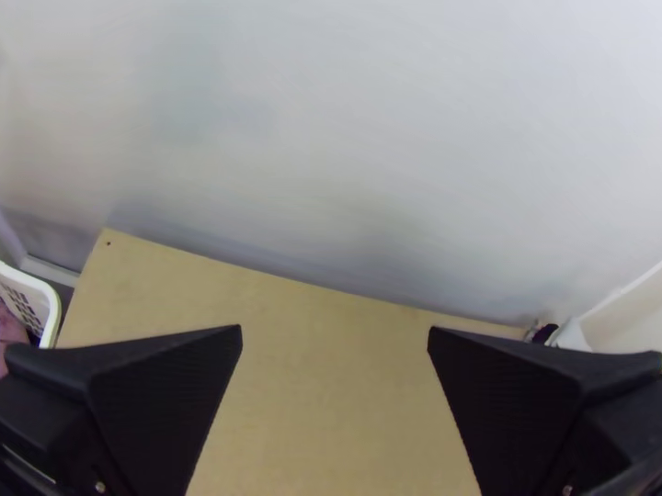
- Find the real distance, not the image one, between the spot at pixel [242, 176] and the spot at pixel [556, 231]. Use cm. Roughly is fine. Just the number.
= 63
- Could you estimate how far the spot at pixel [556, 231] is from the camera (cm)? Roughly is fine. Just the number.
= 56
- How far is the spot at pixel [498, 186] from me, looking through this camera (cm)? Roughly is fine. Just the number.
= 47
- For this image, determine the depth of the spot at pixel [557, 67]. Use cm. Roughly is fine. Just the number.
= 29
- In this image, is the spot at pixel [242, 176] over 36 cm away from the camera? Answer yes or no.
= yes
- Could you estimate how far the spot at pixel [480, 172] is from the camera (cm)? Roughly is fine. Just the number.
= 45
